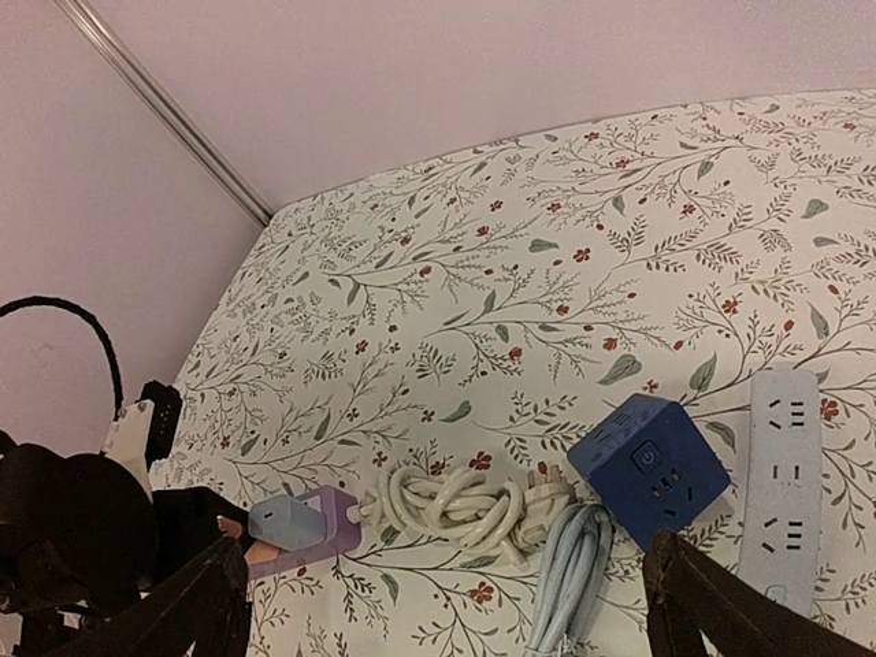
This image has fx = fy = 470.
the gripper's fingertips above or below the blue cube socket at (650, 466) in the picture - Below.
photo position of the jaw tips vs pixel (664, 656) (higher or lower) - Higher.
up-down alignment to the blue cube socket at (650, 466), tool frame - 5.8cm down.
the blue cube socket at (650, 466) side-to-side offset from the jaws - 10.0cm to the right.
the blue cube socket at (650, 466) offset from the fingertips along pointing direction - 9.1cm.
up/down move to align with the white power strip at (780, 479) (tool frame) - 6.9cm down.
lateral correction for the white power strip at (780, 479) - Right.
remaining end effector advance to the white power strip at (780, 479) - 7.9cm.
